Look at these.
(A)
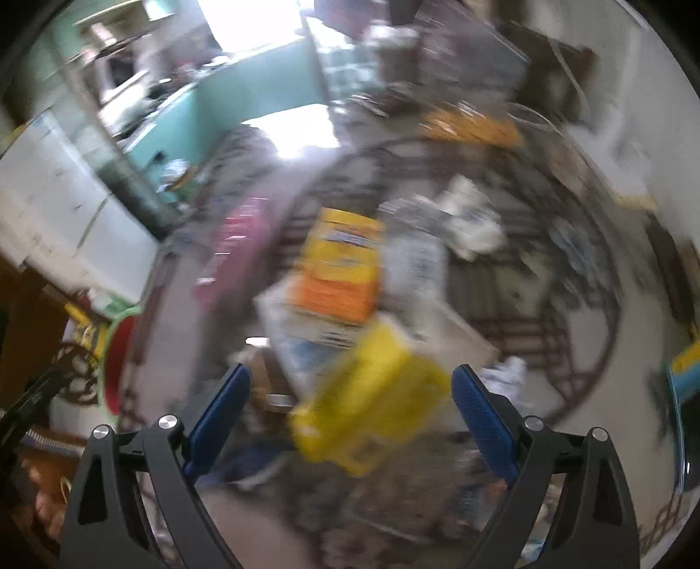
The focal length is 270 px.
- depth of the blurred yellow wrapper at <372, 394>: 145 millimeters.
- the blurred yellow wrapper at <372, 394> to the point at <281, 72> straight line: 2630 millimeters.
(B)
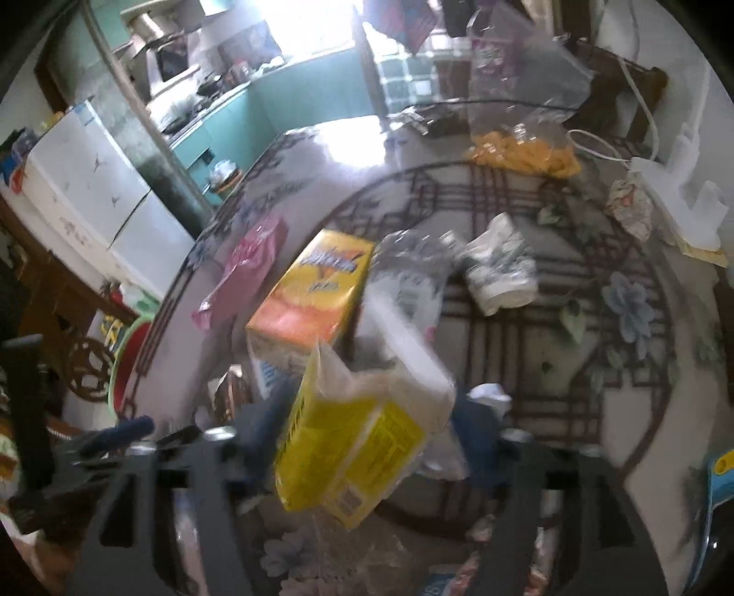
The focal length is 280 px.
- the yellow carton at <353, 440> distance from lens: 93 millimeters.
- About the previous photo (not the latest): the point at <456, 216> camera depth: 226 millimeters.
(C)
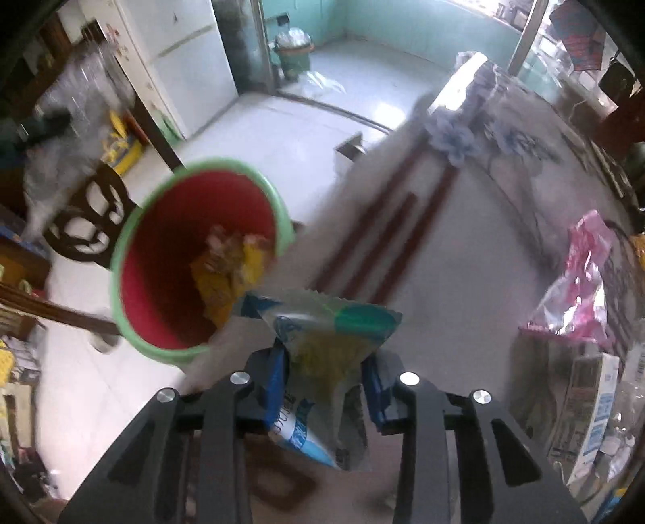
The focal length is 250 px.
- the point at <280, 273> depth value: 144 millimeters.
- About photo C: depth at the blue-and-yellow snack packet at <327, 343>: 87 millimeters.
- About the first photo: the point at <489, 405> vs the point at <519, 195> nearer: The point at <489, 405>.
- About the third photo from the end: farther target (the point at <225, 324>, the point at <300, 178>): The point at <300, 178>.
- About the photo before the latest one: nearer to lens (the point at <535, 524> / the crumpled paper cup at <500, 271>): The point at <535, 524>.
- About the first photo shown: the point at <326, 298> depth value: 183 millimeters.
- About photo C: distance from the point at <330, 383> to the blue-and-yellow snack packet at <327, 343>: 19 millimeters.
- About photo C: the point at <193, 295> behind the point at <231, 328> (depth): 256 millimeters.
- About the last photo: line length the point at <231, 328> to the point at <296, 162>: 1096 millimeters.
